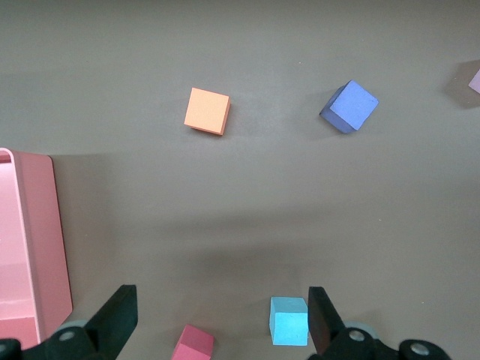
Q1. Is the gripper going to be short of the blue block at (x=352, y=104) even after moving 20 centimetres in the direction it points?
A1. yes

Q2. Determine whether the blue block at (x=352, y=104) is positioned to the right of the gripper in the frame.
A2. yes

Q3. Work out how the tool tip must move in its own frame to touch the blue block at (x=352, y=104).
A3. right 18.4 centimetres, then up 16.0 centimetres, then forward 30.7 centimetres

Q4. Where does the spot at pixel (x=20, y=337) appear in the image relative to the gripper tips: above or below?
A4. below

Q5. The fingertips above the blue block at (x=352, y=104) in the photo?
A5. no

